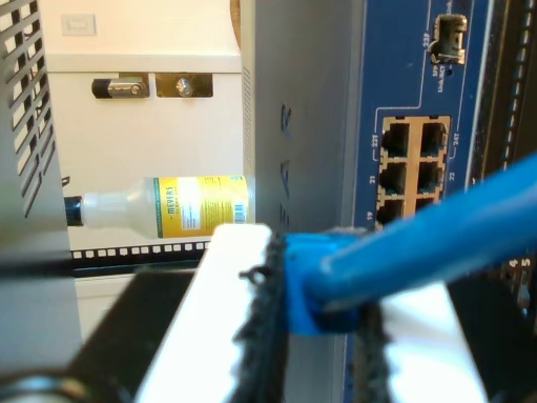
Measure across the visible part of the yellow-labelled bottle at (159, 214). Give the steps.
True size ≈ 6.2 cm
Opposite edges: (159, 178), (160, 237)
Size in the image = √((160 − 159)² + (237 − 178)²) = 59 px
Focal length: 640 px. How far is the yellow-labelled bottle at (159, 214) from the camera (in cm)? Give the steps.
Depth = focal length × true size / size in the image = 640 × 6.2 / 59 = 67.3 cm
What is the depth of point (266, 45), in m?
0.37
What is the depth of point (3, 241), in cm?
33.8
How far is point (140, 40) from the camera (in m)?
2.38
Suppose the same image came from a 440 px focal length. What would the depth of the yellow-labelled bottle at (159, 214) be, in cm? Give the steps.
Depth = focal length × true size / size in the image = 440 × 6.2 / 59 = 46.2 cm
